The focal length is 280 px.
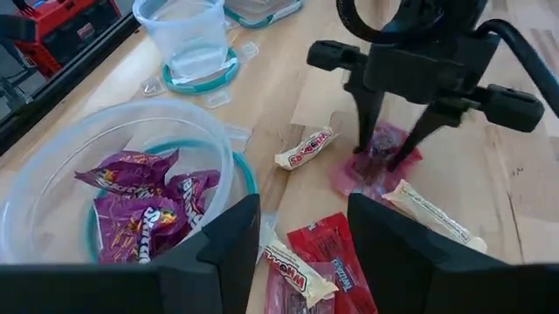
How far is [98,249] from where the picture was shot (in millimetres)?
255

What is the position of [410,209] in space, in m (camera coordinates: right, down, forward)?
(0.117, 0.047, 0.255)

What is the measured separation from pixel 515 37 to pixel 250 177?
0.748ft

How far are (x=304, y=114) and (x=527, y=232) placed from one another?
24.3cm

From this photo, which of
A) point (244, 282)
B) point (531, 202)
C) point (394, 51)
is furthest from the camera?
point (531, 202)

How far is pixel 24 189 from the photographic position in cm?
22.1

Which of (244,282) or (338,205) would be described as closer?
(244,282)

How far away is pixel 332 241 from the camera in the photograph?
0.817ft

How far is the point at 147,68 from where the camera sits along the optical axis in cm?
42.2

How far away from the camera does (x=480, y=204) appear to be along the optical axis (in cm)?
26.0

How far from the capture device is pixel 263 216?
0.861 ft

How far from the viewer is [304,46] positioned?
0.430m

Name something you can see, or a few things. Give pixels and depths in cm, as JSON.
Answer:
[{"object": "red packet", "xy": [336, 262], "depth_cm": 23.7}]

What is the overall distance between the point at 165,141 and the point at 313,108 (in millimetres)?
180

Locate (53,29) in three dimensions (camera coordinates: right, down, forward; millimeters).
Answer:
(-1100, -625, 1350)

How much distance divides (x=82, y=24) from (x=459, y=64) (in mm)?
1859

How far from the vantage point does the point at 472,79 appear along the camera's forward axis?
18.3cm

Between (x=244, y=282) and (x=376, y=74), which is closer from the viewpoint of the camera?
(x=244, y=282)
